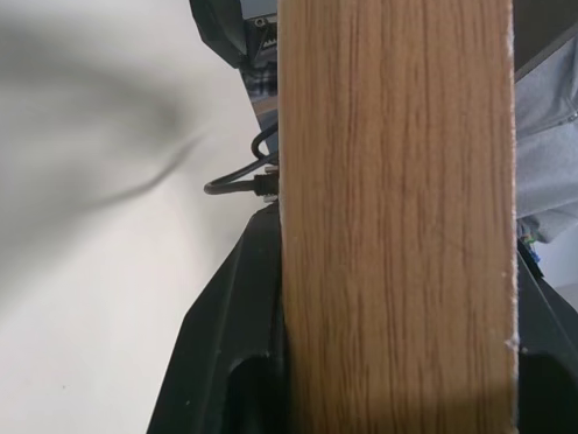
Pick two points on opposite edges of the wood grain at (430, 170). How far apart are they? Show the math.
Physical size ~ 3.1 cm
Opposite edges: (279, 173), (512, 169)
Size in the image = sqrt((512 - 279)**2 + (173 - 169)**2) = 233 px
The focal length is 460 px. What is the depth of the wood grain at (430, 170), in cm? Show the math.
Distance from the camera = focal length * physical size / size in the image = 460 * 3.1 / 233 = 6.1 cm
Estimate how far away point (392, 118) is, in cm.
6.0
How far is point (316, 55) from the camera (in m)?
0.06
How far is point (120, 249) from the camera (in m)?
0.29
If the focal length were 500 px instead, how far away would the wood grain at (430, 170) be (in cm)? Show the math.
Distance from the camera = focal length * physical size / size in the image = 500 * 3.1 / 233 = 6.7 cm
